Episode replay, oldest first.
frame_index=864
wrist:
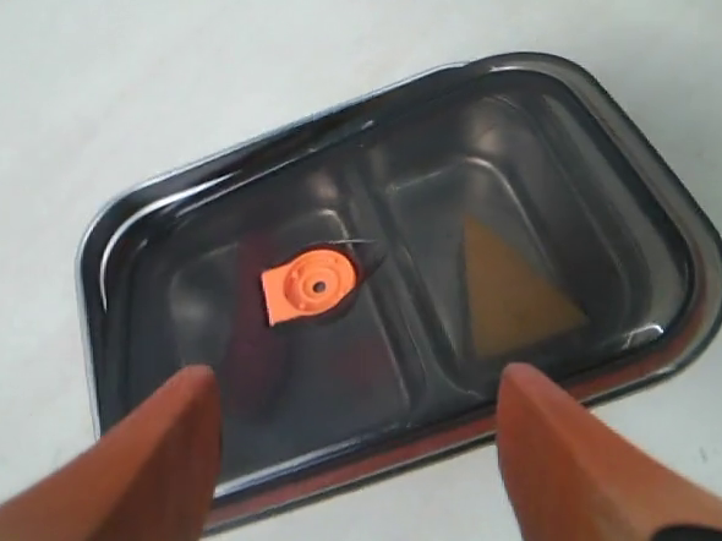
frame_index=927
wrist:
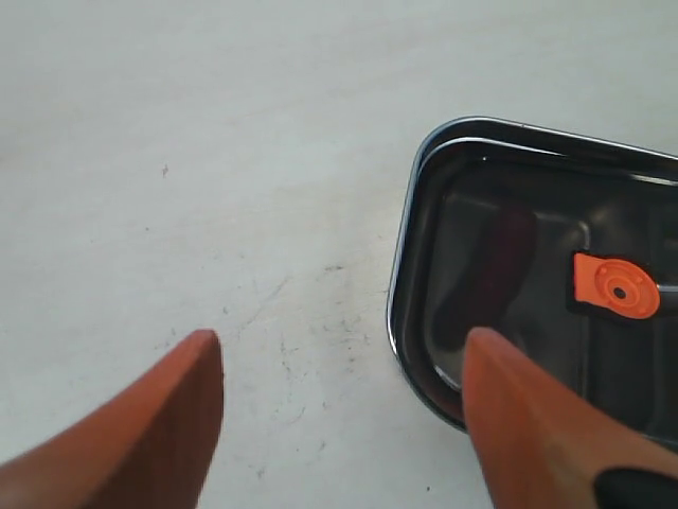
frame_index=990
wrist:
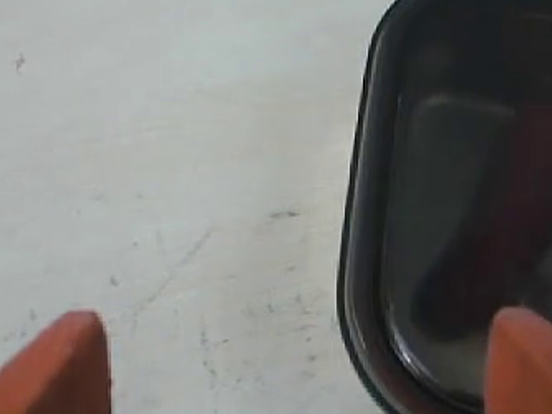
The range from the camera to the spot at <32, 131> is thirty-one centimetres.
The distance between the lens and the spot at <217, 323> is twenty-nine centimetres.
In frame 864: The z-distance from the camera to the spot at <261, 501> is twenty-two centimetres.
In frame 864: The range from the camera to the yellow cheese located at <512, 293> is twenty-nine centimetres.
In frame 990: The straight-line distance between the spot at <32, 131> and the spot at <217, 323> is ten centimetres.
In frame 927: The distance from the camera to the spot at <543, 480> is eight centimetres.
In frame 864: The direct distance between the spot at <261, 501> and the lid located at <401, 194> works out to seventeen centimetres.
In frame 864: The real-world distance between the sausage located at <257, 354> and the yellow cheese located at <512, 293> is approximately thirteen centimetres.
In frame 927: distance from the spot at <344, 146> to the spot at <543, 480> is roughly twenty-seven centimetres
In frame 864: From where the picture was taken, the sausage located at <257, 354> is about thirty centimetres away.
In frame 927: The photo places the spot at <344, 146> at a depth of thirty-three centimetres.
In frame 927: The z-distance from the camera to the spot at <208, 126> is thirty-three centimetres.
